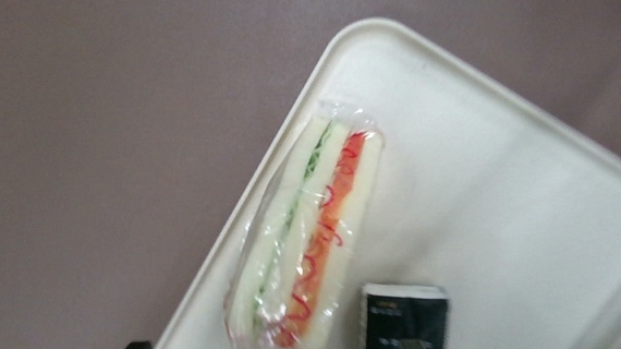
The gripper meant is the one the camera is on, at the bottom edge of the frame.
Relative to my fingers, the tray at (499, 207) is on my right.
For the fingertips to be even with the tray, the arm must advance 125 millimeters.
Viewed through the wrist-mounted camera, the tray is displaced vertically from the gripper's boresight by 33 millimeters up.
